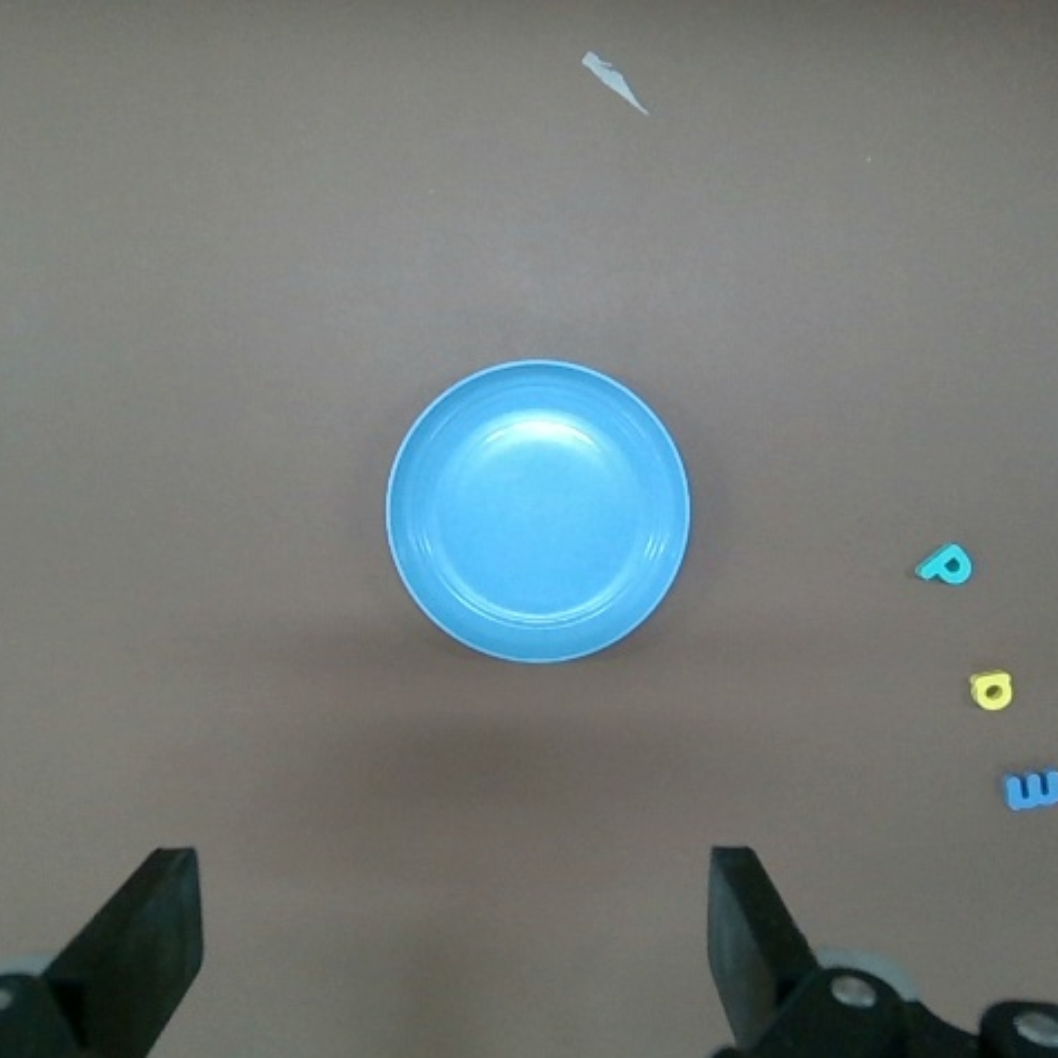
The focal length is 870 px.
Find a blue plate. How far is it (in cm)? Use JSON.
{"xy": [536, 498], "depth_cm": 57.9}
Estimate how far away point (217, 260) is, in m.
0.572
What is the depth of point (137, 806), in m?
0.619
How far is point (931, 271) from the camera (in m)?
0.560
